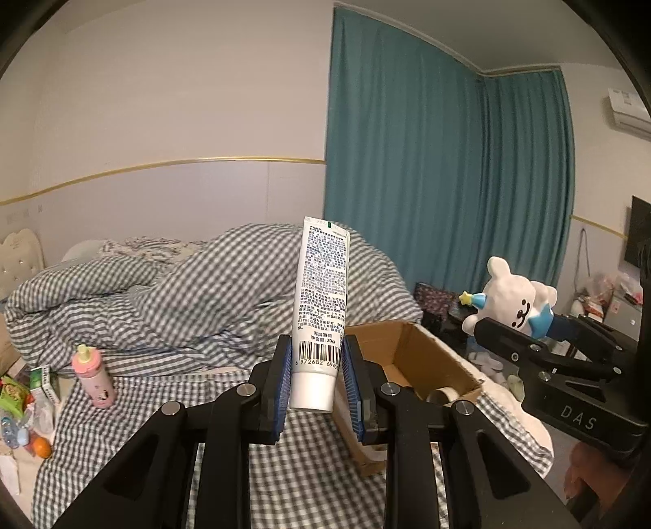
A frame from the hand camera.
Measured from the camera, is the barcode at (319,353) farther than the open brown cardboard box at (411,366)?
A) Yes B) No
B)

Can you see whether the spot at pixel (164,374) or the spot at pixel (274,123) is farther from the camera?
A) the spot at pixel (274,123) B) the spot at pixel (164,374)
A)

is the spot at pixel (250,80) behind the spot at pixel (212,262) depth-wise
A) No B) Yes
B)

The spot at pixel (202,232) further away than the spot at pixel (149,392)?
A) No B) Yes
B)

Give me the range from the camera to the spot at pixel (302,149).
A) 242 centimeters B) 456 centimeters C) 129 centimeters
C)

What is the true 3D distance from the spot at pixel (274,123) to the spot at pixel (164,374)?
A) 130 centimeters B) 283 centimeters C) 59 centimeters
A)

